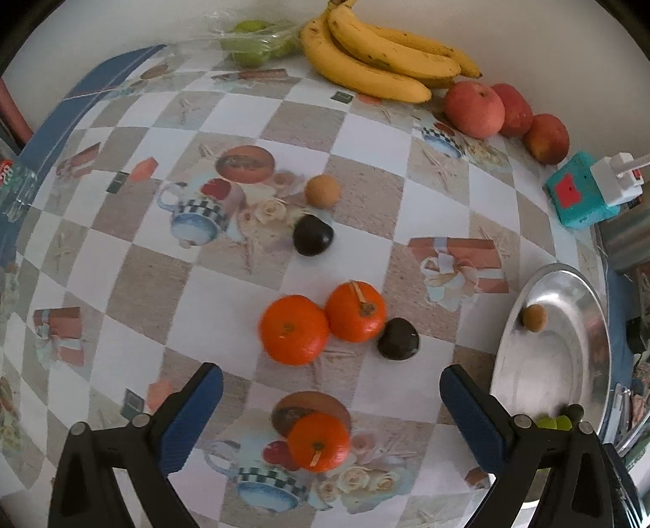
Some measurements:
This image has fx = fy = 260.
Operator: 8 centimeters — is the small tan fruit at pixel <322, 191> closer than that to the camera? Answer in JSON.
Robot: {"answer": false}
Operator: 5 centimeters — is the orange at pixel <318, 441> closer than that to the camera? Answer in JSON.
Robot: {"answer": false}
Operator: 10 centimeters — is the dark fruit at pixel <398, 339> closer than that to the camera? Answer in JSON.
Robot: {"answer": false}
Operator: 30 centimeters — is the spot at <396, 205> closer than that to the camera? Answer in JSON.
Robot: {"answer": true}
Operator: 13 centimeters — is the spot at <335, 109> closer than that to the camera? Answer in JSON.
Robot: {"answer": false}
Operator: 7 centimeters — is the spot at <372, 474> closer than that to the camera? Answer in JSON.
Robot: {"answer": false}
